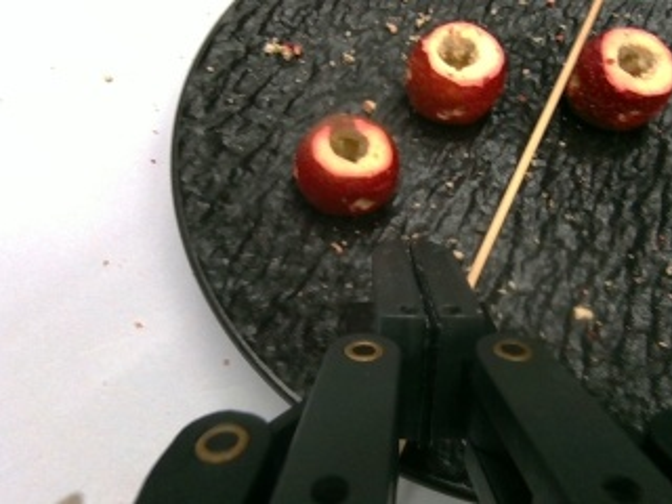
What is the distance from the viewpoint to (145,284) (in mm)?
140

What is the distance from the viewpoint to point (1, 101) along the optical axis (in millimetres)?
170

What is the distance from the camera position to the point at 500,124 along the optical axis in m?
0.149

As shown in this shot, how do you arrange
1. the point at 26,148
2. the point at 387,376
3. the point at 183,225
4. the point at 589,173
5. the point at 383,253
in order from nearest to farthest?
the point at 387,376 < the point at 383,253 < the point at 183,225 < the point at 589,173 < the point at 26,148

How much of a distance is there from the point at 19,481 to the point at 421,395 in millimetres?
109

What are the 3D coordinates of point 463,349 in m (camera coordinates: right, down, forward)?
(0.021, 0.016, 0.075)

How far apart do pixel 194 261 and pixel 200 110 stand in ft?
0.163

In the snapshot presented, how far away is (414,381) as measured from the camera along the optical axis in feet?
0.258

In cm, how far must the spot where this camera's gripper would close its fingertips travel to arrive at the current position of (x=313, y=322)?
2.4

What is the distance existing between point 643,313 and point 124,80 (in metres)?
0.189

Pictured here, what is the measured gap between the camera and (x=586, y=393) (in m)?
0.058

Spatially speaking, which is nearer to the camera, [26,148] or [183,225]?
[183,225]

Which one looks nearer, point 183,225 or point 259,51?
point 183,225

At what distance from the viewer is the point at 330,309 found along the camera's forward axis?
11.8 centimetres

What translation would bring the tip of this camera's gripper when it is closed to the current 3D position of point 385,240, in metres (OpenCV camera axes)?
(-0.002, -0.011, 0.018)

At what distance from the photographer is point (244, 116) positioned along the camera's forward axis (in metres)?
0.142

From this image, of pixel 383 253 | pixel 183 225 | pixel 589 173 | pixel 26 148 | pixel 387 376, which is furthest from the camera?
pixel 26 148

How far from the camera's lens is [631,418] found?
0.099 meters

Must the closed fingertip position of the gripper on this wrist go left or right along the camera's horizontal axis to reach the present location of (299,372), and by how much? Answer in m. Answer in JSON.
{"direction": "left", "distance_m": 0.024}

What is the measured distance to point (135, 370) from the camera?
13.0 centimetres

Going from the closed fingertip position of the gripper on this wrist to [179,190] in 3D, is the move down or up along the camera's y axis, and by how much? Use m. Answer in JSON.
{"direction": "up", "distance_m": 0.024}

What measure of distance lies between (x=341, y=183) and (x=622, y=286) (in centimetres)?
8.4

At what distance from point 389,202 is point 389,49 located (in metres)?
0.062

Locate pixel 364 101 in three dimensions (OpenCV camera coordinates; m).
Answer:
(0.010, -0.050, 0.152)

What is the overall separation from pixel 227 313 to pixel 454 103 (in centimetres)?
9.1

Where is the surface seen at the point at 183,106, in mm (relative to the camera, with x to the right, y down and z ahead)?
(-45, -43, 138)

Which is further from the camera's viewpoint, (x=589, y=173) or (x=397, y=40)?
(x=397, y=40)
